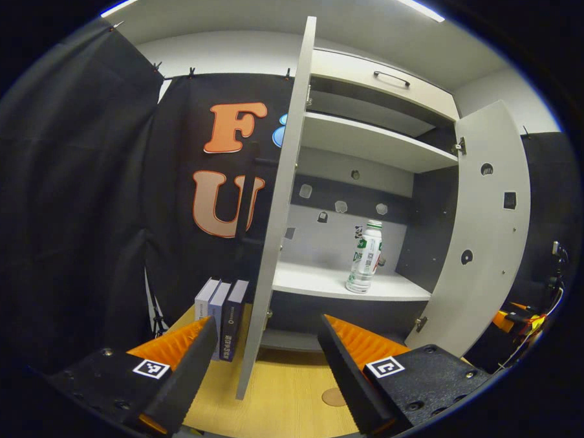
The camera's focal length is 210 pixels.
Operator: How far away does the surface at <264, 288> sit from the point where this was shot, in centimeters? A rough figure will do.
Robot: Around 19 cm.
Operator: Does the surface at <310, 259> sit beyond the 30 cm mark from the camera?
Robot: Yes.
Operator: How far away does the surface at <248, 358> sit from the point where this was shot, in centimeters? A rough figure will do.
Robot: Around 20 cm.
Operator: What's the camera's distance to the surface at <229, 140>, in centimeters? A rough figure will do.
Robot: Around 86 cm.
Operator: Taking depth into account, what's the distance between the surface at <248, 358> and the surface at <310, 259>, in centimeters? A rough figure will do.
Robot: Around 55 cm.
